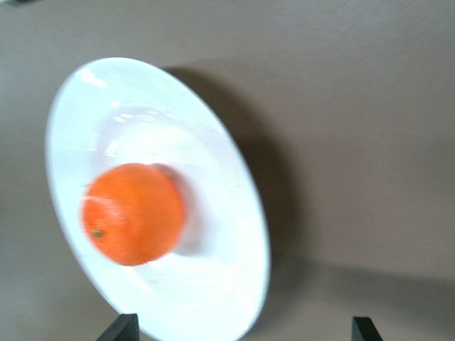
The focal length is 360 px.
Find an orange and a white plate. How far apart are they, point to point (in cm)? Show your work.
Orange: at (134, 207), depth ≈ 23.9 cm
White plate: at (121, 111), depth ≈ 26.6 cm
Difference in the image plane ≈ 7.3 cm
Depth difference = 26.6 - 23.9 = 2.7 cm
Straight-line distance = sqrt(difference in the image plane^2 + depth difference^2) = sqrt(7.3^2 + 2.7^2) = 7.8 cm
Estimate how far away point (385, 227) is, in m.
0.206
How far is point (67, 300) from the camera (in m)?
0.464
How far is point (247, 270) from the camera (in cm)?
24.4
